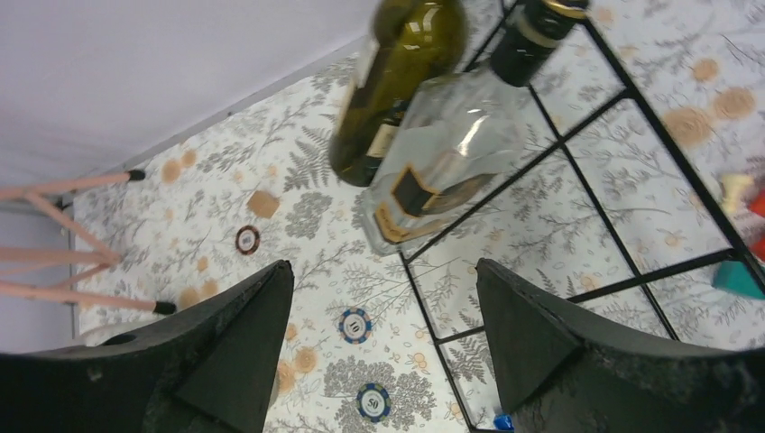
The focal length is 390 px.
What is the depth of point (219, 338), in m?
0.086
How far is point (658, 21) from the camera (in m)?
0.368
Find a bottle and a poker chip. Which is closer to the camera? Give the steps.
Bottle: at (457, 143), depth ~ 24.6 cm
Poker chip: at (373, 399), depth ~ 42.1 cm
Depths: 24.6 < 42.1
Closer to the camera: bottle
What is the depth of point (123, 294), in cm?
59.7
